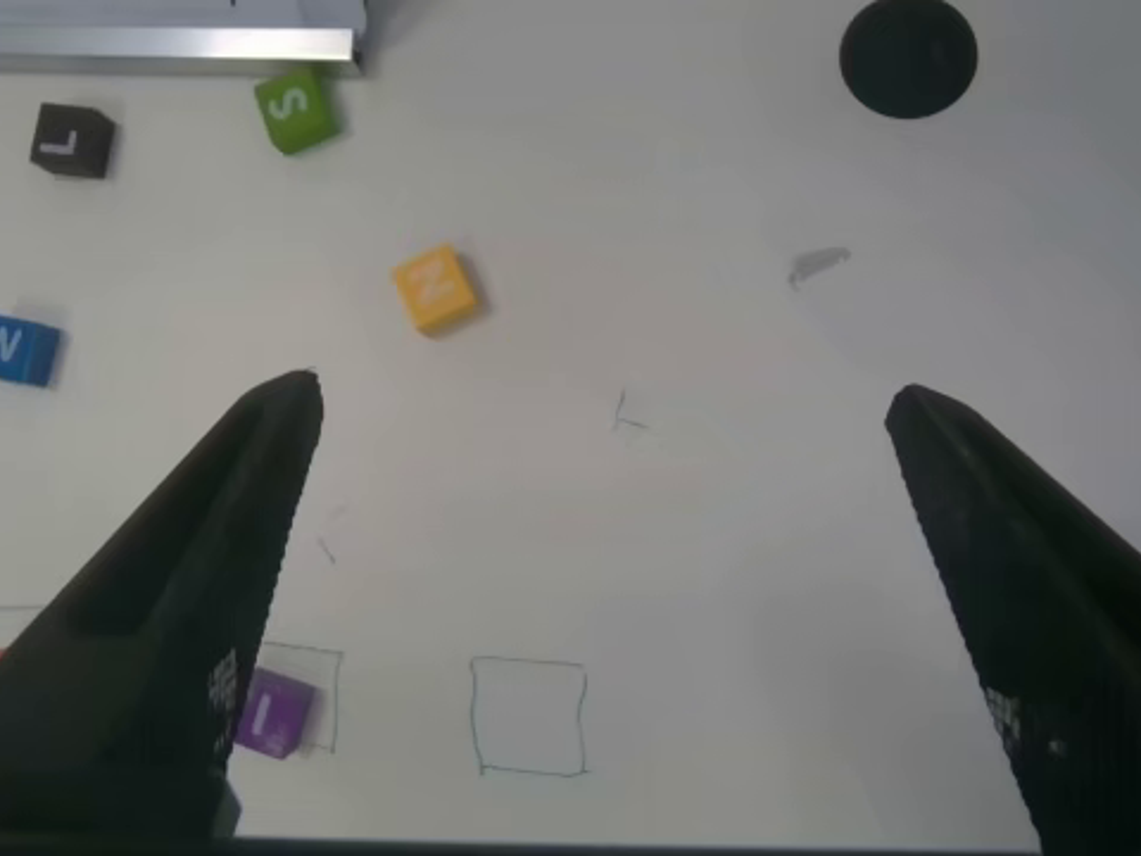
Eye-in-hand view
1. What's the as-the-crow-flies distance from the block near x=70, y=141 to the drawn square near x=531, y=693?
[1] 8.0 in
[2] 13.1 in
2
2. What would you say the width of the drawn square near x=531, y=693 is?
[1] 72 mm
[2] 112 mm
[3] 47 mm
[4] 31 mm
3
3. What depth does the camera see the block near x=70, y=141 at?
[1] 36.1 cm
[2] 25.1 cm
1
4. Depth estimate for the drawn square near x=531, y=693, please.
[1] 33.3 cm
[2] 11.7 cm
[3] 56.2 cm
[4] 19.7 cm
1
